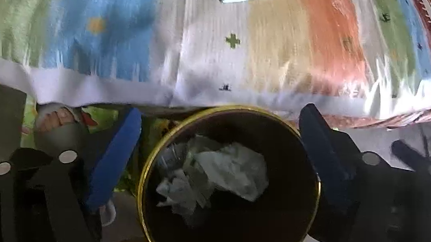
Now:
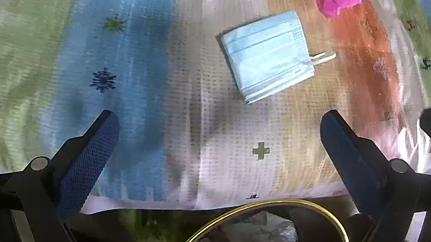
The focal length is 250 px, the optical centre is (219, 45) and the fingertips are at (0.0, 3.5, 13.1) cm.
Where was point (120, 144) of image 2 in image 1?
[117, 24]
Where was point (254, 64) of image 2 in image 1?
out of view
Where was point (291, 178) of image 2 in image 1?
[258, 73]
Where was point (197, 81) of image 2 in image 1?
out of view
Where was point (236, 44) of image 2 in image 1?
out of view
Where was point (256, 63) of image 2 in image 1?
out of view
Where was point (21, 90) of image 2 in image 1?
out of view
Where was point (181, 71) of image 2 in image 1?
out of view
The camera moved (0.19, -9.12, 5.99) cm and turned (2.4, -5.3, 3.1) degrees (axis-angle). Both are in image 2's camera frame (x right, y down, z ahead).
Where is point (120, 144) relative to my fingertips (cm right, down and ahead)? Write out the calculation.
In image 1: (117, 24)
Lens distortion: too large to triangulate
Depth by eye ≈ 18.9 cm
Right of the camera ≈ -8.5 cm
Down from the camera ≈ 8.5 cm
From the fingertips = (right, down, depth) - fingertips = (-8.5, 8.5, 18.9) - (0.0, 3.5, 13.1) = (-8.5, 5.0, 5.8) cm
Between the fingers? no
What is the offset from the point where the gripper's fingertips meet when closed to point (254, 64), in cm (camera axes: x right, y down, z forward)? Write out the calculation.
In image 1: out of view, so can't triangulate
Depth by eye ≈ 22.9 cm
Right of the camera = (x - centre x) * depth / focal length = (254 - 219) * 22.9 / 250 = 3.2 cm
Down from the camera = (y - centre y) * depth / focal length = (64 - 45) * 22.9 / 250 = 1.7 cm
From the fingertips = (right, down, depth) - fingertips = (3.2, 1.7, 22.9) - (0.0, 3.5, 13.1) = (3.2, -1.8, 9.8) cm
Between the fingers? no
